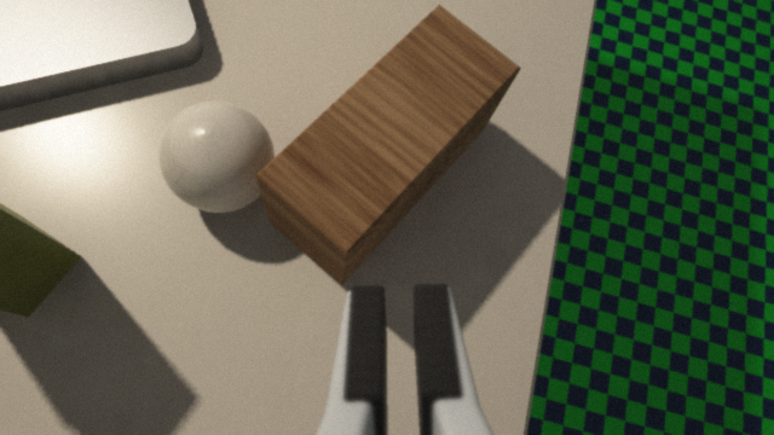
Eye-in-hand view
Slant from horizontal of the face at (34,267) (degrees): 90
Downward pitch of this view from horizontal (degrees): 70
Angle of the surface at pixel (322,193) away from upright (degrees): 90
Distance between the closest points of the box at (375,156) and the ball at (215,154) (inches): 0.2
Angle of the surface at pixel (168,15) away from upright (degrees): 90
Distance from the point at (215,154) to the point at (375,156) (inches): 2.1
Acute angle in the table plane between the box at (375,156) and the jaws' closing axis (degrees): 48
